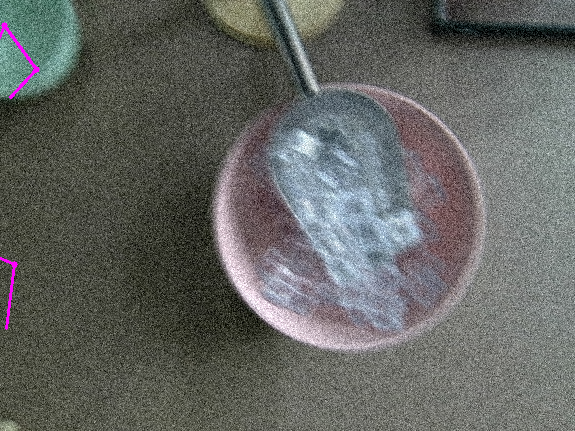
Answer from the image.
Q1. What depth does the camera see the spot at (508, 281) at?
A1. Around 15.5 in

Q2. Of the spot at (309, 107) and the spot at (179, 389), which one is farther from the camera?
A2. The spot at (179, 389)

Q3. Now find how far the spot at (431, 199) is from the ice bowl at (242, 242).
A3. Around 6.4 in

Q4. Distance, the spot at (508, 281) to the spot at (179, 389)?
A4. Around 13.0 in

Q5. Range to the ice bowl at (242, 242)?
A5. Around 13.6 in

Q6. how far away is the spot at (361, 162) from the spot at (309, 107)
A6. Around 2.3 in

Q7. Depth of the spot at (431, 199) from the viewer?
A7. Around 13.7 in

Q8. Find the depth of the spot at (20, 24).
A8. Around 16.4 in

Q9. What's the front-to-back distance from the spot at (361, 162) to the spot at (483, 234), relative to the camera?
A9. Around 3.2 in

